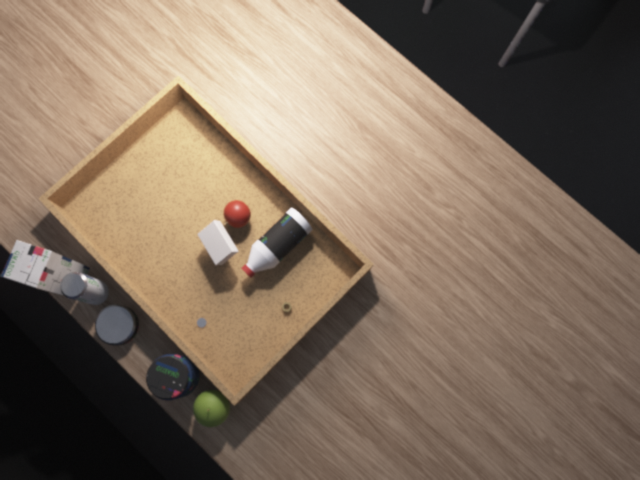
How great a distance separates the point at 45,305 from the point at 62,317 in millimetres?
79

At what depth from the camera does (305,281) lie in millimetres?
1300

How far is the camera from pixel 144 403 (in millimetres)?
2105

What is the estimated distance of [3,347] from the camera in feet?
6.18

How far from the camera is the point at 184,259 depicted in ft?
4.29

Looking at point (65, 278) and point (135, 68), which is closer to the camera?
point (65, 278)

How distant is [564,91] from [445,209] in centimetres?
134.2

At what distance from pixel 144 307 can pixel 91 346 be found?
42.08 inches

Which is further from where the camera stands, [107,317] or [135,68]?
[135,68]

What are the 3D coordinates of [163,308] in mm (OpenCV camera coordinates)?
(-338, 148, 1284)

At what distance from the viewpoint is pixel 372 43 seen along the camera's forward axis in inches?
55.90

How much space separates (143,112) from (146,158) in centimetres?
10.8

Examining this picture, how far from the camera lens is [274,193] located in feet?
4.39

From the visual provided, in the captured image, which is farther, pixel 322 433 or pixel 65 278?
pixel 322 433

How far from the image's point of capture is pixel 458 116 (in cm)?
138.5

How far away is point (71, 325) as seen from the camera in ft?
7.08

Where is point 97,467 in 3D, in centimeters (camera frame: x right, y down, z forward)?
(-63.7, 65.1, 169.9)

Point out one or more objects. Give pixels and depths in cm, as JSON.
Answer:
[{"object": "box", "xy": [217, 242], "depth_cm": 124.2}, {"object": "bottle", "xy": [277, 242], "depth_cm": 124.9}]
